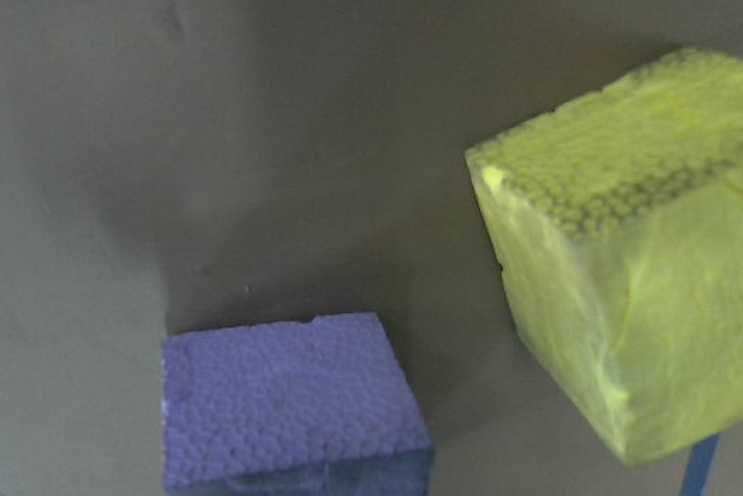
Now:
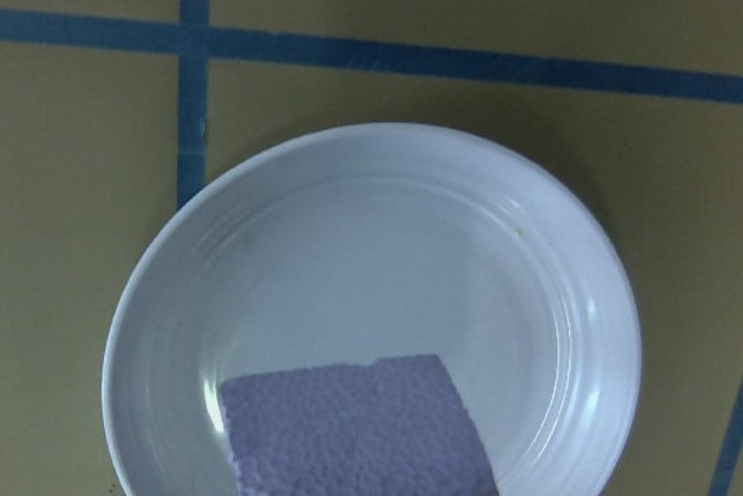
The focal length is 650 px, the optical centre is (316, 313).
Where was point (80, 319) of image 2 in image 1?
out of view
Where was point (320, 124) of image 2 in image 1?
out of view
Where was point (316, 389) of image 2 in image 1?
moved
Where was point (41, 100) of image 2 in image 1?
out of view
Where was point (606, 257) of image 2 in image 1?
out of view
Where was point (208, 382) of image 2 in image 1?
out of view
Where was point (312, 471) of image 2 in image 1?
moved
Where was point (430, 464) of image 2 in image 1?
moved
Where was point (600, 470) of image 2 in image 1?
out of view
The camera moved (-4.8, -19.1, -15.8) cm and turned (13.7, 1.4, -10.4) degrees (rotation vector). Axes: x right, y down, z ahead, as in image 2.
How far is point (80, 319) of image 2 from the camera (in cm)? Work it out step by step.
Same point in image 1: out of view, so can't triangulate
Depth ~ 24.7 cm
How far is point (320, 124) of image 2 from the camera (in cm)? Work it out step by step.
Same point in image 1: out of view, so can't triangulate
Depth ~ 23.3 cm
